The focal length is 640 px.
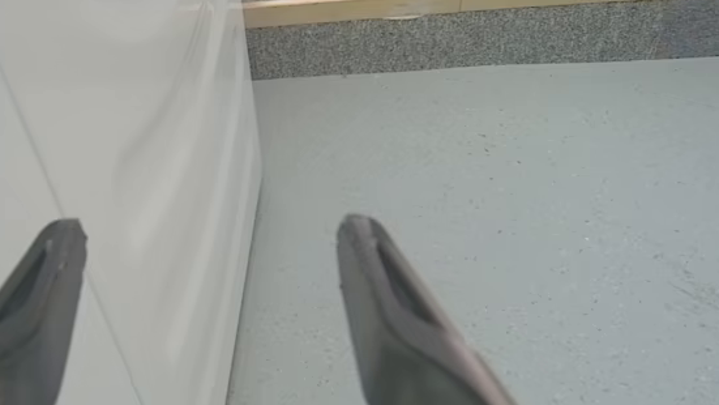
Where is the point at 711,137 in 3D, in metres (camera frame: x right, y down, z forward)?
(0.382, -0.074, 0.800)

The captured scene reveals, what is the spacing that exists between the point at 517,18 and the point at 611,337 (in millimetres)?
426

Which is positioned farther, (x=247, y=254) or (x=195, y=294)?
(x=247, y=254)

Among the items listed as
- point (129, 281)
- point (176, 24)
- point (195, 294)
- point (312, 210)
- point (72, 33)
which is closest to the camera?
point (72, 33)

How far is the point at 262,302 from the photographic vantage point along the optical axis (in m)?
0.63

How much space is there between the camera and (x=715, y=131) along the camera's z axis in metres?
0.81

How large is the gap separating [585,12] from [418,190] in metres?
0.33

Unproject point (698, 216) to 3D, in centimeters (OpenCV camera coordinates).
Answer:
(32.6, 1.1, 71.6)

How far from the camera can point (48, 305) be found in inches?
3.23

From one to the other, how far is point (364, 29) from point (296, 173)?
0.23 m

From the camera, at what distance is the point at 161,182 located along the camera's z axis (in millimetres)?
345

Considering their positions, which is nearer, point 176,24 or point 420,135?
point 176,24

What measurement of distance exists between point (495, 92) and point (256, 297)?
0.43 m

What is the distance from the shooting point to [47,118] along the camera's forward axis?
20.9 centimetres

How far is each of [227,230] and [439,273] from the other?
219 millimetres

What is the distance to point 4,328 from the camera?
0.08m

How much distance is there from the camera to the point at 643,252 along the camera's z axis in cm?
68.4

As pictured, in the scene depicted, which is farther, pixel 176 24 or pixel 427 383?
pixel 176 24

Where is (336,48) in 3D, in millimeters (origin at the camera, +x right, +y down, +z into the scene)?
(-31, -206, 865)

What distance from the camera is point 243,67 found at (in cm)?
60.8

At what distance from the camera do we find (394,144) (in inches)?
31.23

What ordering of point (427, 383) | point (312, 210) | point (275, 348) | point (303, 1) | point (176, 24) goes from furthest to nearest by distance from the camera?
1. point (303, 1)
2. point (312, 210)
3. point (275, 348)
4. point (176, 24)
5. point (427, 383)

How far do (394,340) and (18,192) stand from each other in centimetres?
15.4
